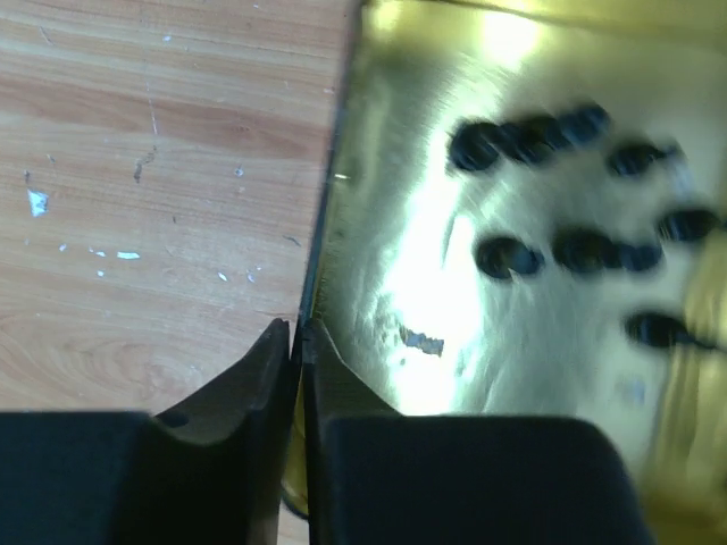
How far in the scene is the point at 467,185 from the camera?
7.14 inches

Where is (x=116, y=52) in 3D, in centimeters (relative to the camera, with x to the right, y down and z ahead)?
(-9.3, -8.3, 17.4)

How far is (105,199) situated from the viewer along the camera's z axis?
0.178 m

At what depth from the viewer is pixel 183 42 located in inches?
6.88

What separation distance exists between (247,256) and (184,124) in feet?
0.180

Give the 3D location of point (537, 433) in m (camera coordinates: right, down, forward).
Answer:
(0.012, 0.011, 0.034)

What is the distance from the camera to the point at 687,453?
0.193 metres

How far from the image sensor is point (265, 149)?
0.180m

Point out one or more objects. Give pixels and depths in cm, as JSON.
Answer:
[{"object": "yellow tray", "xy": [726, 342], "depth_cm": 19.2}]

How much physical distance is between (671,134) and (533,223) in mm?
57

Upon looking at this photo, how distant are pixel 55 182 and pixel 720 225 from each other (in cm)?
24.8

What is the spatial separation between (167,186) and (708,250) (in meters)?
0.200

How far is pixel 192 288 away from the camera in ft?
0.601

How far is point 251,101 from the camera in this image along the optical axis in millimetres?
178

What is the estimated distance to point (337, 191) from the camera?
0.182 m
